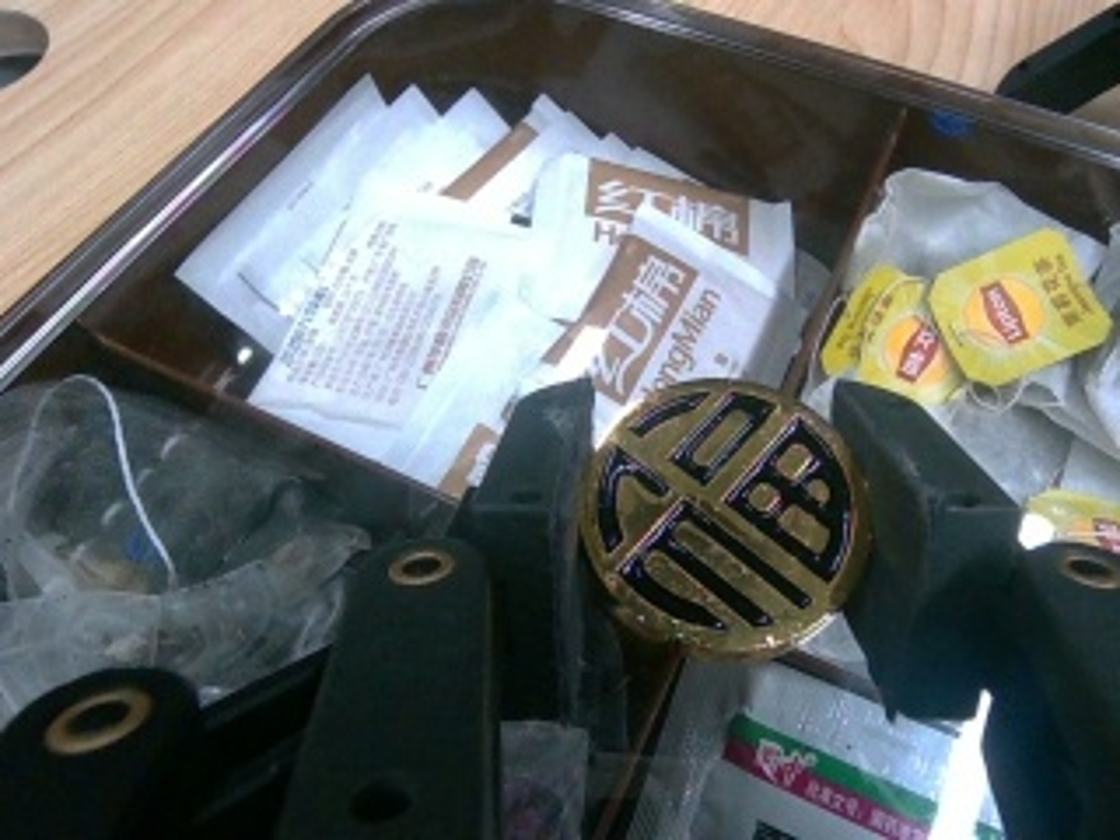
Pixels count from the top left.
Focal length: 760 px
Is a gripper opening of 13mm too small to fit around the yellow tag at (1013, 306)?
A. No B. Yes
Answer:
B
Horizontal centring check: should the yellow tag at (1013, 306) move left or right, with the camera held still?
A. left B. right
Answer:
A
